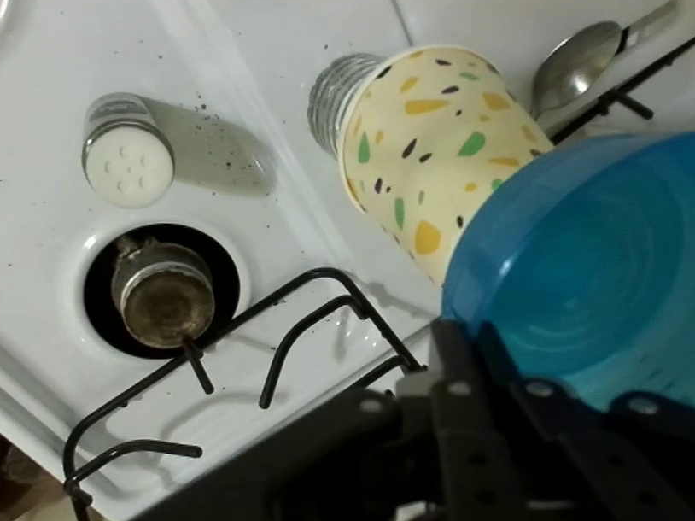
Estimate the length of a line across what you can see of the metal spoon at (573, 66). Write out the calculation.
True size ≈ 3.3 cm
Opposite edges: (555, 48), (591, 84)
Size in pixels = sqrt((591 - 555)^2 + (84 - 48)^2) = 51 px
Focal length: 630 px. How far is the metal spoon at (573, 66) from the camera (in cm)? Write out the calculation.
Distance from the camera = focal length * true size / size in pixels = 630 * 3.3 / 51 = 40.8 cm
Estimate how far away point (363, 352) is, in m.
0.48
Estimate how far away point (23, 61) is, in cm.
33.4
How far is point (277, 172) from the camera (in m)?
0.40
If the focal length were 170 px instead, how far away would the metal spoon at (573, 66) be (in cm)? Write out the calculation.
Distance from the camera = focal length * true size / size in pixels = 170 * 3.3 / 51 = 11.0 cm
